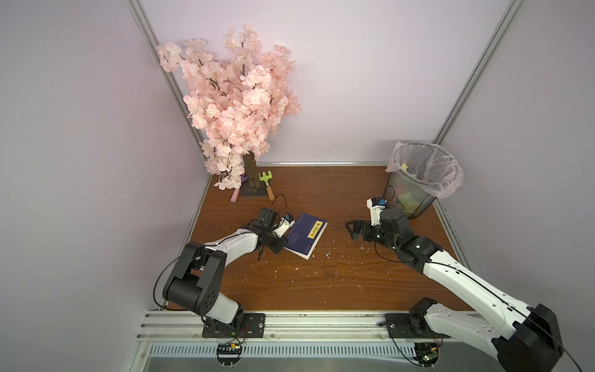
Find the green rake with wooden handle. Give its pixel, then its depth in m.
(265, 177), 1.164 m
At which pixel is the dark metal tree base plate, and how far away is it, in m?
(248, 188), 1.131 m
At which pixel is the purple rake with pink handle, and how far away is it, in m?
(234, 197), 1.081 m
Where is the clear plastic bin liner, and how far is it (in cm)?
(434, 169), 93.6 cm
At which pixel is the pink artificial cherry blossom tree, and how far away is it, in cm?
(243, 96), 62.7 cm
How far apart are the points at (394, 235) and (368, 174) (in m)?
0.633
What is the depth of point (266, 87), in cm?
58.1
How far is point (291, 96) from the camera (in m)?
0.936
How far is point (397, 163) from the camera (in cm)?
85.9
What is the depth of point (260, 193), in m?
1.114
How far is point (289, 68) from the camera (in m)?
0.852
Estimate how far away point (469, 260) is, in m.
0.942
